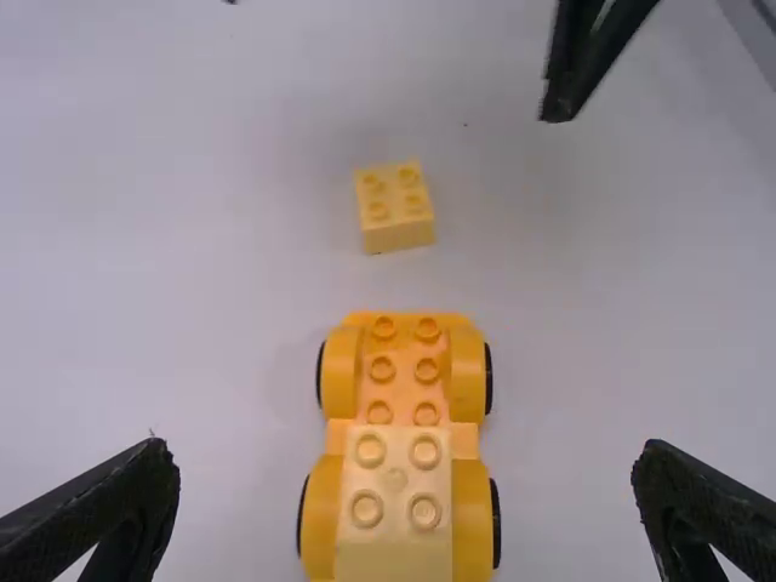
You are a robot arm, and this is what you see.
Q1. If someone wrongly assumed the yellow lego build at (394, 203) and the pale yellow block at (394, 528) were equally far from the camera, would they overestimate or underestimate how big the yellow lego build is compared with the pale yellow block at (394, 528)?
A1. Underestimate.

Q2. To touch the yellow lego build, would the camera have to travel farther than the pale yellow block at (394, 528) is from it?
A2. Yes.

Q3. Sweeping your gaze up the frame from its lower edge, which would you notice first, the yellow lego build or the pale yellow block at (394, 528)?
A3. The pale yellow block.

